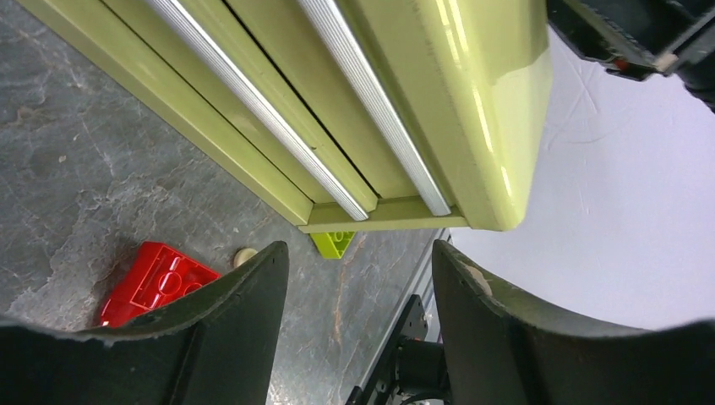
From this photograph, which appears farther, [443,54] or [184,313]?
[443,54]

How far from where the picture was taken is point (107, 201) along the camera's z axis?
189mm

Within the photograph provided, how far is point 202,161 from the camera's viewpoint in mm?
239

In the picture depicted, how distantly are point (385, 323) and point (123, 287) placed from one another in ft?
1.07

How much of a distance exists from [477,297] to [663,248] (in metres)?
0.64

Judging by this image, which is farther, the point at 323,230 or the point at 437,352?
the point at 437,352

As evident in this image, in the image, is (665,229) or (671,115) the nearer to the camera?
(671,115)

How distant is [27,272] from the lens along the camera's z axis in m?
0.16

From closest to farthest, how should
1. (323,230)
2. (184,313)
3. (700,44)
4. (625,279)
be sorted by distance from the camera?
(184,313) → (700,44) → (323,230) → (625,279)

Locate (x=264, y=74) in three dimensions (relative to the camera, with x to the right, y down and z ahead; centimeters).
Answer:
(-4.6, -6.2, 17.9)

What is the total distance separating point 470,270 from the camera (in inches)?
4.20

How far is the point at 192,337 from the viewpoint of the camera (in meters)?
0.07

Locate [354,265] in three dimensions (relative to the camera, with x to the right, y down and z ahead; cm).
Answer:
(-0.3, 6.8, 39.4)

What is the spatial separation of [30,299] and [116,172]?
0.225 ft

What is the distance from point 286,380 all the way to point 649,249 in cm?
58.2

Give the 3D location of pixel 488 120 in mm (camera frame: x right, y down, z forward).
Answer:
(59, -37, 163)

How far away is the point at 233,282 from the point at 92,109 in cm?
15.0

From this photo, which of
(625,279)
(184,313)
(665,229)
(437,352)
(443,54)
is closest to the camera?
(184,313)

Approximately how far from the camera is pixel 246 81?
176 millimetres

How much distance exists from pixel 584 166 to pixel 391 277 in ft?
1.13

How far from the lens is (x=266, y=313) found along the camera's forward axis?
0.375 feet

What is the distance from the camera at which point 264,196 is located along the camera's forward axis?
269mm

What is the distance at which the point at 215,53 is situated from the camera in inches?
6.43
